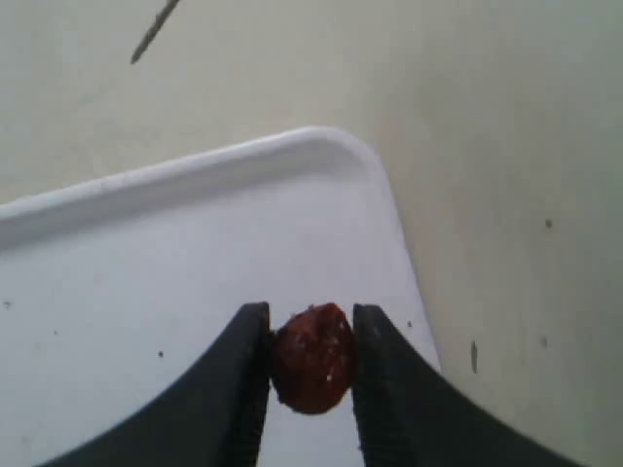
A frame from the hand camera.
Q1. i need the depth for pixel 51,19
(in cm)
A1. 21.2 centimeters

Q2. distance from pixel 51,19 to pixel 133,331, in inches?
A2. 5.6 inches

